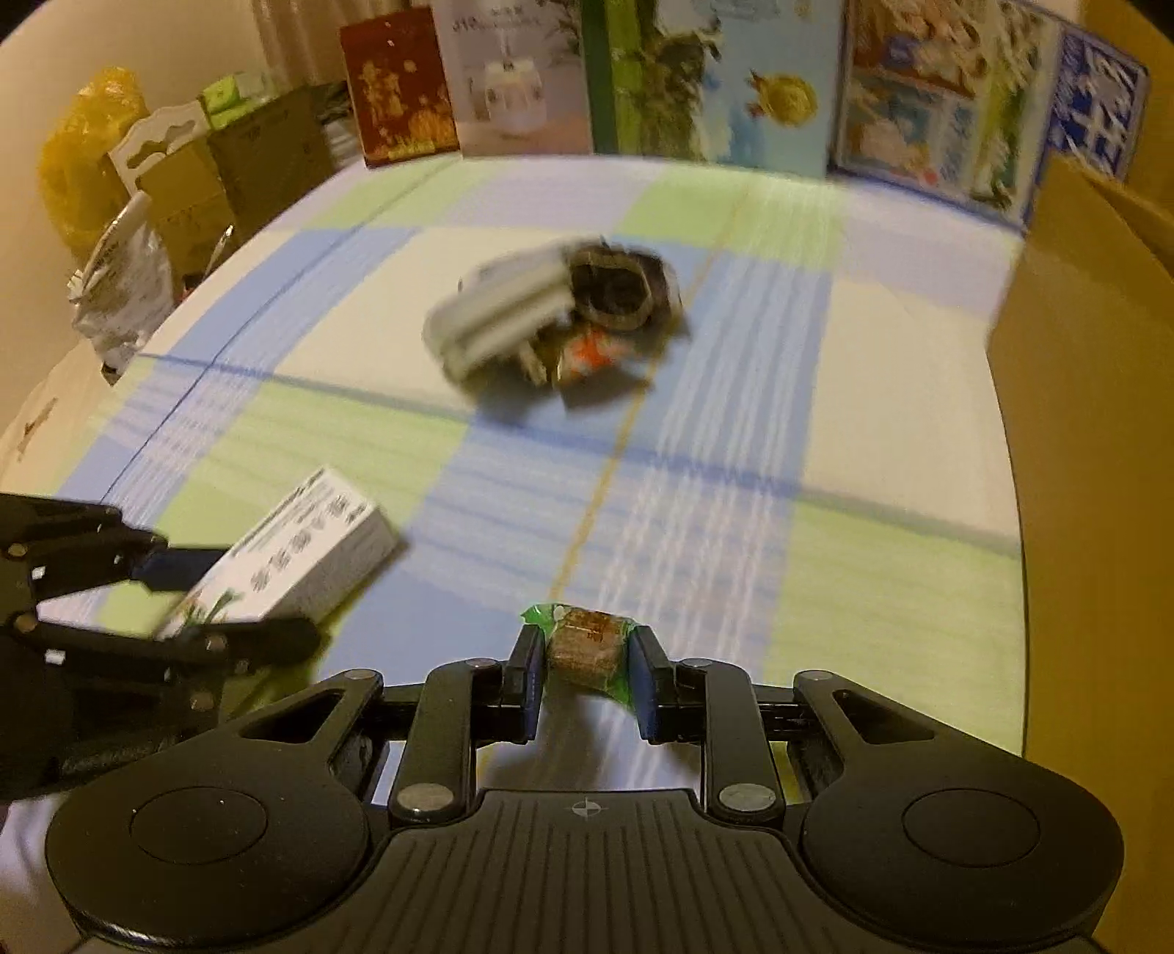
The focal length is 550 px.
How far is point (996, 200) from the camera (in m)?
0.322
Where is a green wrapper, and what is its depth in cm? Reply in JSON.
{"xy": [588, 645], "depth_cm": 14.0}
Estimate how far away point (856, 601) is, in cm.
17.6
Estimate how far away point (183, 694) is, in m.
0.106
